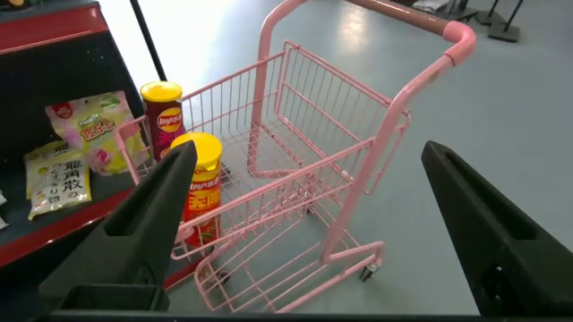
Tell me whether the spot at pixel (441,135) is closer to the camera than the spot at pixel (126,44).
yes
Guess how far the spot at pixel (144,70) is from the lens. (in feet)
6.4 feet
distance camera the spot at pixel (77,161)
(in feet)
2.6 feet
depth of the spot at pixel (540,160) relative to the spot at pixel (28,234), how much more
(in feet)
2.7 feet
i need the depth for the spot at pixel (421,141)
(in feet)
5.1 feet
